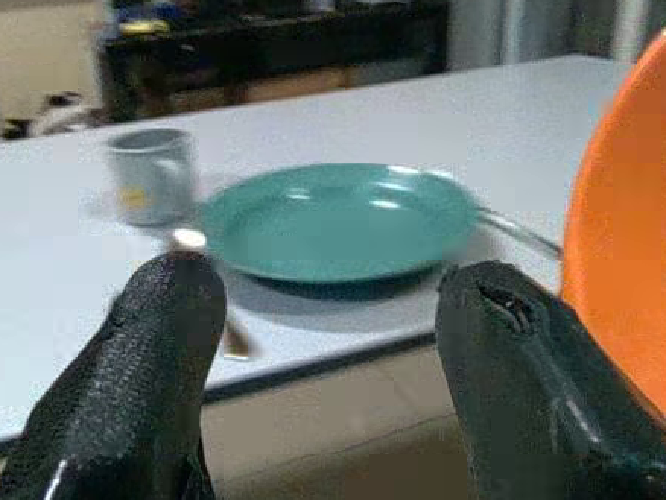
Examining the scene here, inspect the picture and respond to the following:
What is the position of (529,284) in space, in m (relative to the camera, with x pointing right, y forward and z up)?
(0.025, 0.082, -0.004)

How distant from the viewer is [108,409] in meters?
0.060

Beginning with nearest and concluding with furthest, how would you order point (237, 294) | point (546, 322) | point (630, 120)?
point (546, 322), point (630, 120), point (237, 294)

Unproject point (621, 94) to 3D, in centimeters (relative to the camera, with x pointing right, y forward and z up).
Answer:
(9.9, 22.3, 5.4)

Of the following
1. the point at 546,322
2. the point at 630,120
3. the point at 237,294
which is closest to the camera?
the point at 546,322

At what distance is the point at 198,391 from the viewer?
7.7cm

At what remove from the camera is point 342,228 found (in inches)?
20.77

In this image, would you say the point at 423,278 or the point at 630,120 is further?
the point at 423,278

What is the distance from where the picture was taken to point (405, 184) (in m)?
0.578

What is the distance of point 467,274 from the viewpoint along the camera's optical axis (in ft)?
0.298

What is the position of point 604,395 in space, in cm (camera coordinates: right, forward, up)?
(2.8, 6.7, -1.5)

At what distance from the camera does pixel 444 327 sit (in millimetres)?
95

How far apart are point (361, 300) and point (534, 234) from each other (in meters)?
0.160

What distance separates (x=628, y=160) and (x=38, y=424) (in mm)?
218

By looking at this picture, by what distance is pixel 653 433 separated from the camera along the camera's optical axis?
64mm

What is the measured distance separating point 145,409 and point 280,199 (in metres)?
0.513

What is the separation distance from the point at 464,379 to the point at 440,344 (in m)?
0.013

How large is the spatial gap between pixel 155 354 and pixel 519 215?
0.525 meters

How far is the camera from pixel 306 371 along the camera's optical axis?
1.274 ft

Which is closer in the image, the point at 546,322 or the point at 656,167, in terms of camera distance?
the point at 546,322

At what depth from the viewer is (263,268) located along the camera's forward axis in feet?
1.508

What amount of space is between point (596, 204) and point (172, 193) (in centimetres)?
40.4
